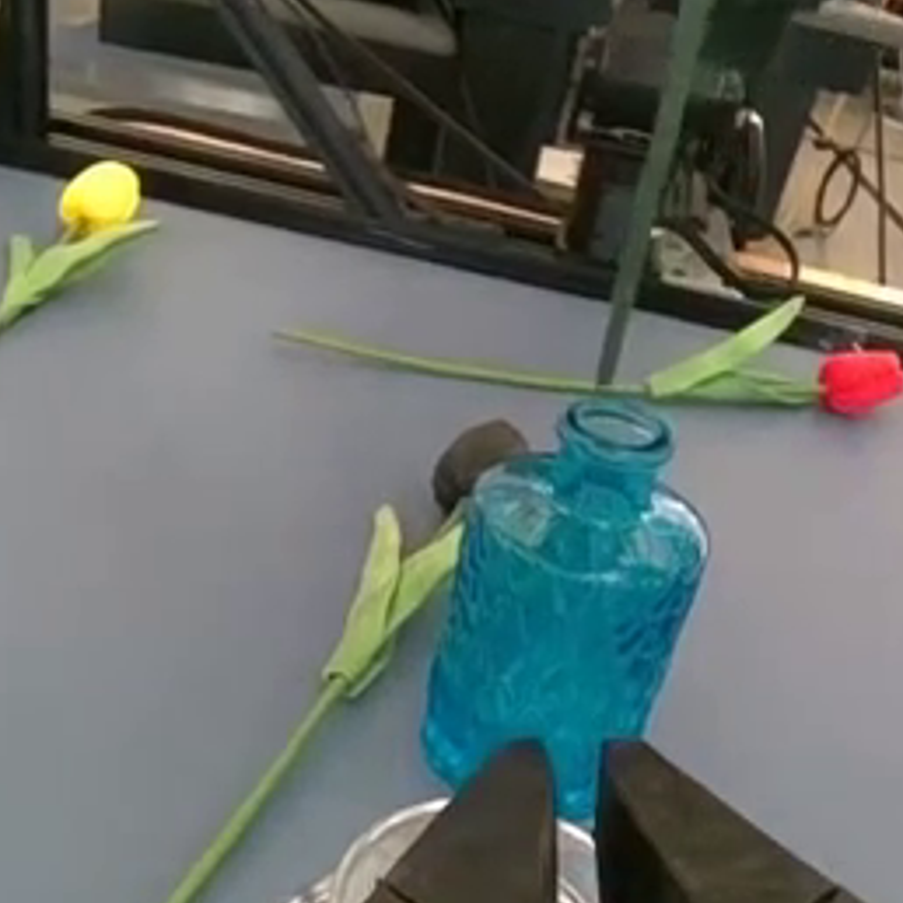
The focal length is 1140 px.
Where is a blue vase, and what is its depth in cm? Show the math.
Pixel: (582, 540)
Edges: (461, 572), (676, 634)
Span in pixels = sqrt((676 - 461)^2 + (634 - 572)^2) = 224 px
True span: about 6.1 cm
Depth = focal length * true span / span in pixels = 1140 * 6.1 / 224 = 31.0 cm
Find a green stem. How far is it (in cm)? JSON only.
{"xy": [239, 820], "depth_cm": 29.4}
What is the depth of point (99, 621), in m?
0.35
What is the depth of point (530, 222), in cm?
72.3
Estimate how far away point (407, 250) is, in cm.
66.4
